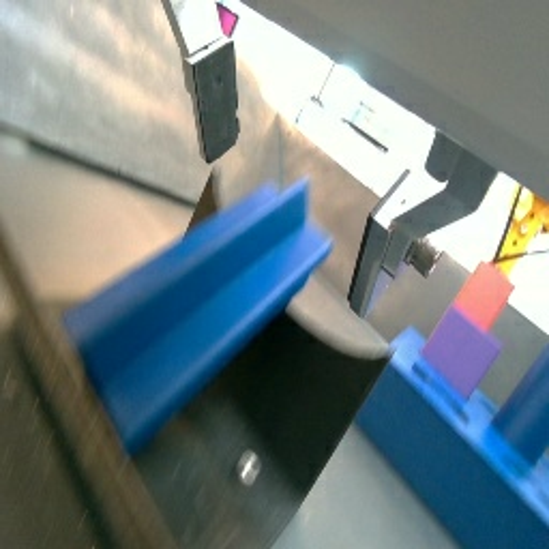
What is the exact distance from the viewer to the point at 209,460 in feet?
0.457

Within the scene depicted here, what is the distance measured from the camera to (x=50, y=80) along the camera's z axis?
271 mm

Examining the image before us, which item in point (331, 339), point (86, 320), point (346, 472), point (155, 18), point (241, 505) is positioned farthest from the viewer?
point (155, 18)

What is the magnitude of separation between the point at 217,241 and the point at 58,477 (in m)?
0.077

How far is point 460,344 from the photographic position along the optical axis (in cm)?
32.6

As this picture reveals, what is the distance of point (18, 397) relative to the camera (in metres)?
0.116

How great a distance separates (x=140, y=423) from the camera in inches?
3.73

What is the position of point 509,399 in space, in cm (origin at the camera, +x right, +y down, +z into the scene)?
(22.7, 8.9, 31.2)

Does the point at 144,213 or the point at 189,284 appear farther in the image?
the point at 144,213

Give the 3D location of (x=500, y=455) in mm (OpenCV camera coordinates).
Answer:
(173, 102, 247)

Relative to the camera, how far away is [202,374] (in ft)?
0.357

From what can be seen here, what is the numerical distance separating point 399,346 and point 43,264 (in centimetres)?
27.9

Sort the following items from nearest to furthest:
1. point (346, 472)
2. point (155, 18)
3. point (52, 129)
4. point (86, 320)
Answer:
point (86, 320)
point (346, 472)
point (52, 129)
point (155, 18)

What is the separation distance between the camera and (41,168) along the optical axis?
24.5 centimetres

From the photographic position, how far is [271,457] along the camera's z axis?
6.36 inches

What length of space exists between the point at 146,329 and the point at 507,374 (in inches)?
21.12

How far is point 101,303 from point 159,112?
0.312 meters

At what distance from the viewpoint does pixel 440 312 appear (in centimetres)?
52.1

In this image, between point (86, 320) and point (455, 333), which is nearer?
point (86, 320)

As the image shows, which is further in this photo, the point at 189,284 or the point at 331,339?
the point at 331,339

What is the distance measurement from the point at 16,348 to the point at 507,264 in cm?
62.7

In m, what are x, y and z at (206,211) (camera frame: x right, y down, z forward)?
(-0.035, -0.027, 0.190)

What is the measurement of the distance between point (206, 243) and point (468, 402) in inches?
12.03
